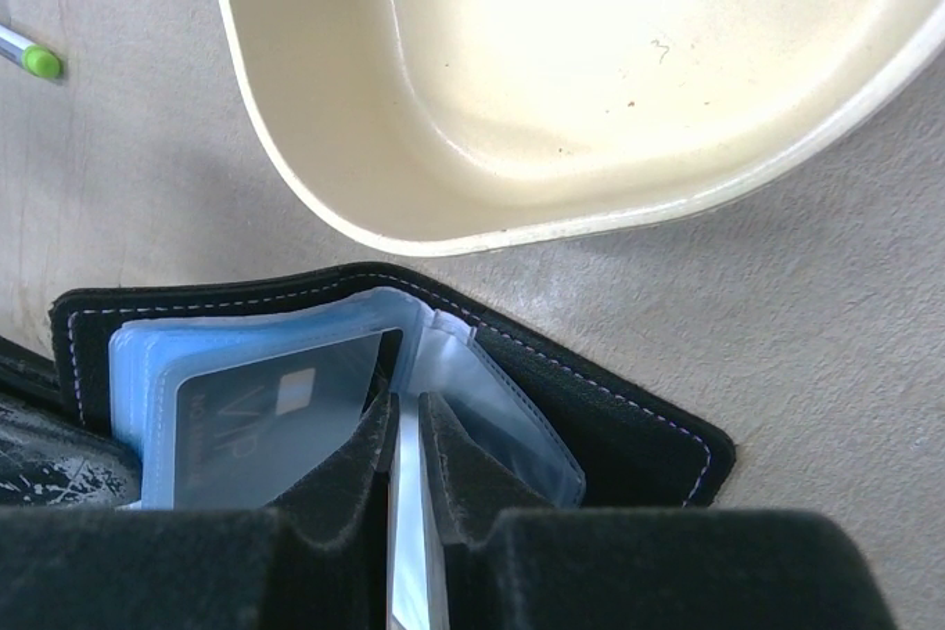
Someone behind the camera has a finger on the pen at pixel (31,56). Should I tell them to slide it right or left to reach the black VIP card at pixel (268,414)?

Right.

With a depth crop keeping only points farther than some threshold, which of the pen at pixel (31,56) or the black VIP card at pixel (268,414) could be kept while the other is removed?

The pen.

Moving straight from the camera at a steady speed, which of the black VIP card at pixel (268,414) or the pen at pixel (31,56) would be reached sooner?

The black VIP card.

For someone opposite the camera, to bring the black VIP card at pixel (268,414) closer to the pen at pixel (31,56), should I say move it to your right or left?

Right.

